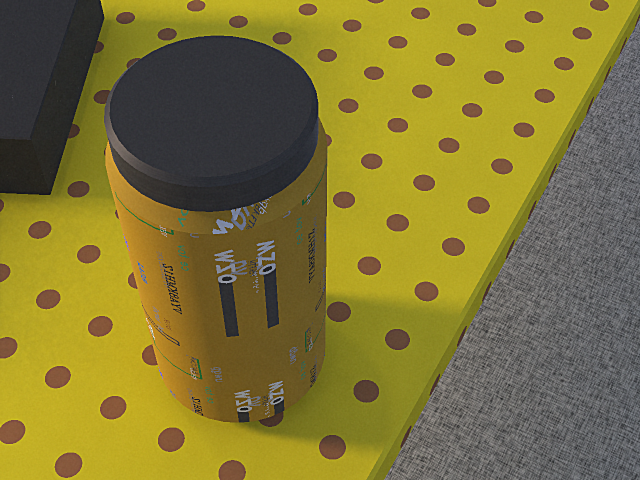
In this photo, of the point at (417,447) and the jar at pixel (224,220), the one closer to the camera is the jar at pixel (224,220).
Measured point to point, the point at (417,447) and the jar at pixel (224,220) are 37.0 inches apart.
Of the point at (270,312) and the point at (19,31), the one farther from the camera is the point at (19,31).
